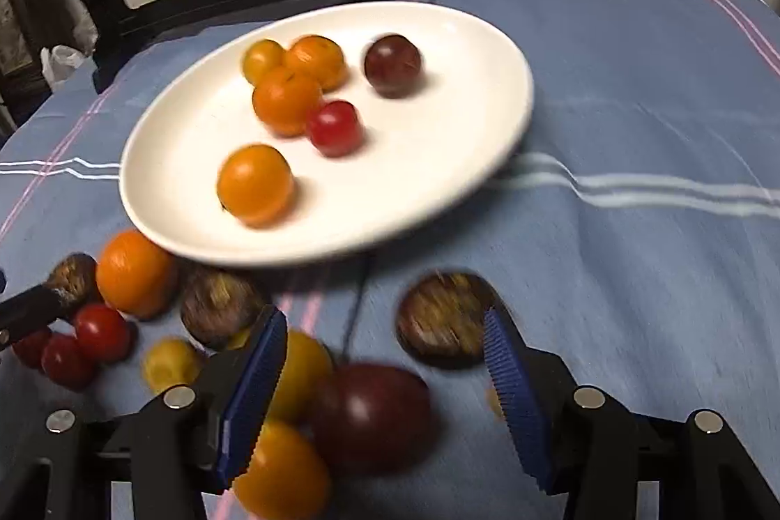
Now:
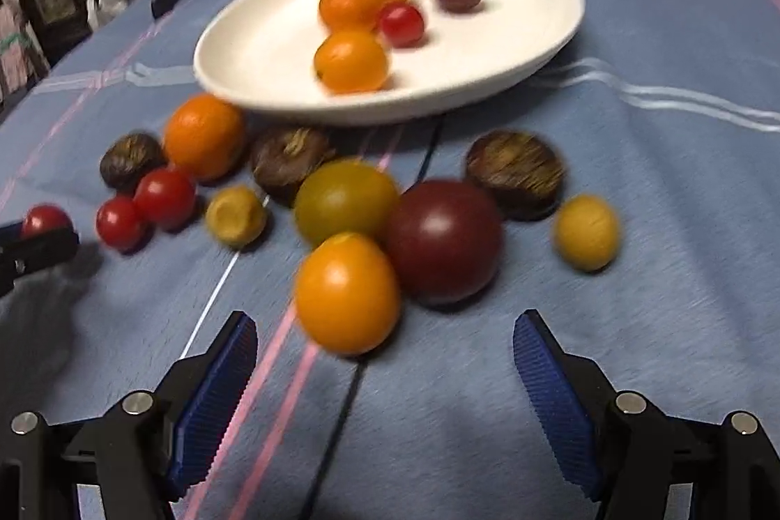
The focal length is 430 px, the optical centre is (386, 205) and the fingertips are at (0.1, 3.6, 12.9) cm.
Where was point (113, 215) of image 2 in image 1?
[59, 355]
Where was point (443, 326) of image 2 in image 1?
[377, 491]
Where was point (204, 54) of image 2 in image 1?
[130, 169]
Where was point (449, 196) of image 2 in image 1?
[373, 378]
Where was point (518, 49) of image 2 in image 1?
[459, 154]
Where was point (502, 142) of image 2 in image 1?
[434, 292]
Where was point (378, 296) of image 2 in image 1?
[306, 487]
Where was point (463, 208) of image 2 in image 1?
[388, 389]
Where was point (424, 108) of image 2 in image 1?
[352, 247]
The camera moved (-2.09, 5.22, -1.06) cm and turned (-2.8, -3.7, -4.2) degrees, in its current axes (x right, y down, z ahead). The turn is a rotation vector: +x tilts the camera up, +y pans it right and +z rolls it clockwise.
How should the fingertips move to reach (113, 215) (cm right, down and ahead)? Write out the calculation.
Same point in image 1: (59, 355)
Lens distortion: too large to triangulate
Depth by eye ≈ 18.5 cm
Right of the camera ≈ -13.7 cm
Down from the camera ≈ 0.5 cm
Offset = (right, down, depth) - fingertips = (-13.7, 0.5, 18.5) - (0.1, 3.6, 12.9) = (-13.8, -3.1, 5.6) cm
If I closed now, would that point be between the fingertips? no
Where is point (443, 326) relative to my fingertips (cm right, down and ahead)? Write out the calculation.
Same point in image 1: (377, 491)
Lens distortion: too large to triangulate
Depth by eye ≈ 14.4 cm
Right of the camera ≈ 2.0 cm
Down from the camera ≈ 4.2 cm
Offset = (right, down, depth) - fingertips = (2.0, 4.2, 14.4) - (0.1, 3.6, 12.9) = (1.9, 0.6, 1.5) cm
If I closed now, would that point be between the fingertips? maybe
